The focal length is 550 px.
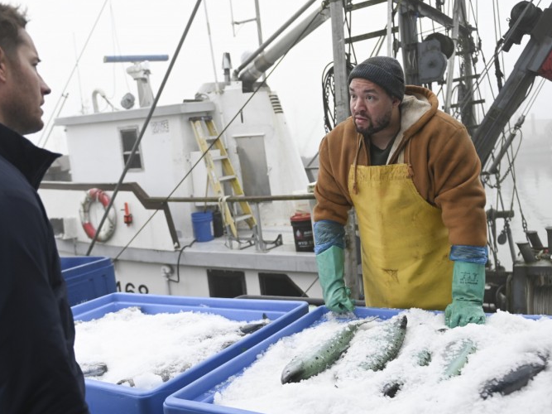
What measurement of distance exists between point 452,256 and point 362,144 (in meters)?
0.64

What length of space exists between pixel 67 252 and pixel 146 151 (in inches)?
85.1

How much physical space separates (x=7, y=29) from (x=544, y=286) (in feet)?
13.3

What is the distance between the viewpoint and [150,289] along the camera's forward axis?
26.5 ft

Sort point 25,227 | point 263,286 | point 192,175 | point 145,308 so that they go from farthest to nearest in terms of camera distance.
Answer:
1. point 192,175
2. point 263,286
3. point 145,308
4. point 25,227

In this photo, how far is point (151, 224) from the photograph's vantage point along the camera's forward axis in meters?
7.57

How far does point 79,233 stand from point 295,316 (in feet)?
23.0

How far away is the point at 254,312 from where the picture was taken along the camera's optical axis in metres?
2.52

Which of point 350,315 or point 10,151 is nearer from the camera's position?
point 10,151

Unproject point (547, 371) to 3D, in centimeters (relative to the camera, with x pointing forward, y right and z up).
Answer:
(148, 71, -43)

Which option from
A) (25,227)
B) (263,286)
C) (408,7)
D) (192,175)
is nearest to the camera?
(25,227)

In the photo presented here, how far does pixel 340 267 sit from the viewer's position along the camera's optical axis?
102 inches

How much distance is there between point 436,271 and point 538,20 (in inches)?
116

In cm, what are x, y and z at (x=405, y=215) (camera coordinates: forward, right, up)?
(252, 59, -4)

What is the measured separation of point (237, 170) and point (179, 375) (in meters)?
7.10

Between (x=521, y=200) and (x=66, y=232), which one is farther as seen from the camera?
(x=66, y=232)

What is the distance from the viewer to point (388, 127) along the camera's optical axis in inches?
99.0

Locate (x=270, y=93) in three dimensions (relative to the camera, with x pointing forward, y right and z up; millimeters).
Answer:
(8408, -93, 1716)

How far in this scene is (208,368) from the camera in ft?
5.86

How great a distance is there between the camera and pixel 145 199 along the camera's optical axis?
7.46m

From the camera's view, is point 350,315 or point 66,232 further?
point 66,232

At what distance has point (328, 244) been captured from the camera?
2.69 meters

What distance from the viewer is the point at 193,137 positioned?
842cm
